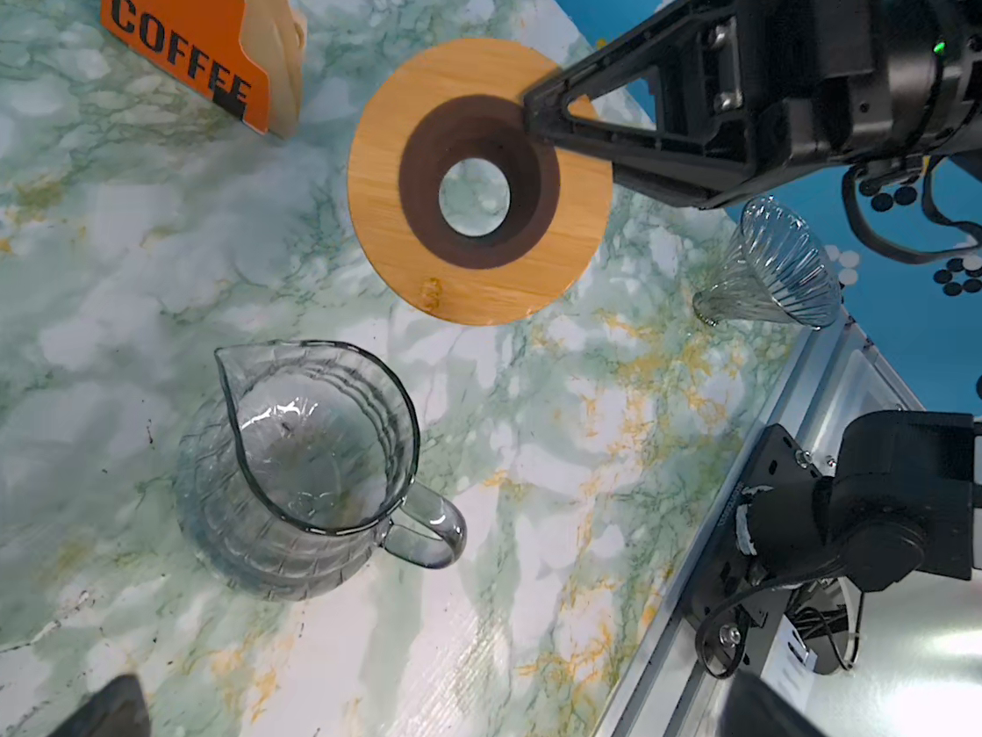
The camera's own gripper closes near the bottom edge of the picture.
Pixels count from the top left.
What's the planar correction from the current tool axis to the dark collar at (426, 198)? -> Move the gripper 1 mm to the right and 38 mm up.
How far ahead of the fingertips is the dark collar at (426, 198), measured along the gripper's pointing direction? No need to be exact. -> About 173 mm along the axis.
